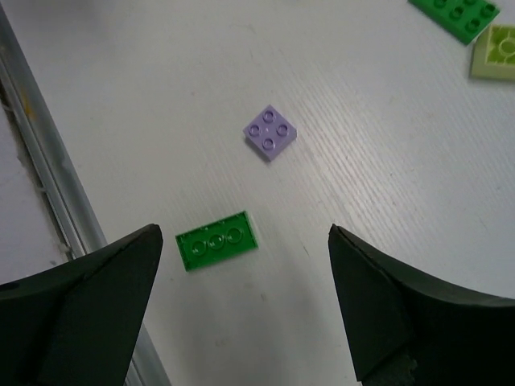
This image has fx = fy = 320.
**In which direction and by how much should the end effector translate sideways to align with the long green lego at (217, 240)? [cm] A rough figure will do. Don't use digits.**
three centimetres to the left

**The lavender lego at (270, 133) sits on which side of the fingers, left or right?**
right

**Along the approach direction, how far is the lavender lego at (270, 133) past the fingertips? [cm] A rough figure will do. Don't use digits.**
twelve centimetres

